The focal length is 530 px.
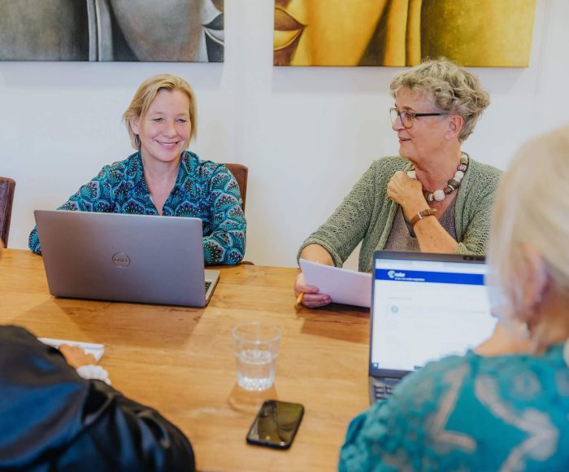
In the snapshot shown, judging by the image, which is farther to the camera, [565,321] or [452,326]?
[452,326]

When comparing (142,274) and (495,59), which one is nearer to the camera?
(142,274)

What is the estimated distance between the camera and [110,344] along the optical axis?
1.10m

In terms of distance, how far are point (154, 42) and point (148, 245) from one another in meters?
1.53

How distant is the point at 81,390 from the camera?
0.66 metres

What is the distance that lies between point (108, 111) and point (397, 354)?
2.09 m

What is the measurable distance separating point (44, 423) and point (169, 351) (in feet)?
1.46

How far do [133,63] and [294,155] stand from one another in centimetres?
87

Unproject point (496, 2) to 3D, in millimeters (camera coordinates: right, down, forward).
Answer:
(863, -952, 2166)

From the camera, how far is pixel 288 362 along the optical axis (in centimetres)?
104

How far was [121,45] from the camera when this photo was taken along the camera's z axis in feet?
8.02

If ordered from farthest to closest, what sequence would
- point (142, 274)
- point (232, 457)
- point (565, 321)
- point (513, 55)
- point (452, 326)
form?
1. point (513, 55)
2. point (142, 274)
3. point (452, 326)
4. point (232, 457)
5. point (565, 321)

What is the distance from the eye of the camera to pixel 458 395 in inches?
21.6

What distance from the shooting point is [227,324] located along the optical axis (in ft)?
3.97

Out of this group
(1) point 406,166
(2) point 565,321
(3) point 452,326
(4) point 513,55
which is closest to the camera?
(2) point 565,321

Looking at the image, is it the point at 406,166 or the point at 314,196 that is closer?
the point at 406,166

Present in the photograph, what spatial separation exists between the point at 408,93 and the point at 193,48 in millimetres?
1150

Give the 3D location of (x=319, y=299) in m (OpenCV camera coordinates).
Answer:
(0.08, 0.15, 1.29)

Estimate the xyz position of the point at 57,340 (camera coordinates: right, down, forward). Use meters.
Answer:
(-0.46, 0.21, 1.08)

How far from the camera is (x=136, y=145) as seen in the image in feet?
6.57

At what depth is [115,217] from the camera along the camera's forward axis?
1.20 metres

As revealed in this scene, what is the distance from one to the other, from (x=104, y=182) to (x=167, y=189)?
0.71 ft

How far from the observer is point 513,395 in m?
0.52
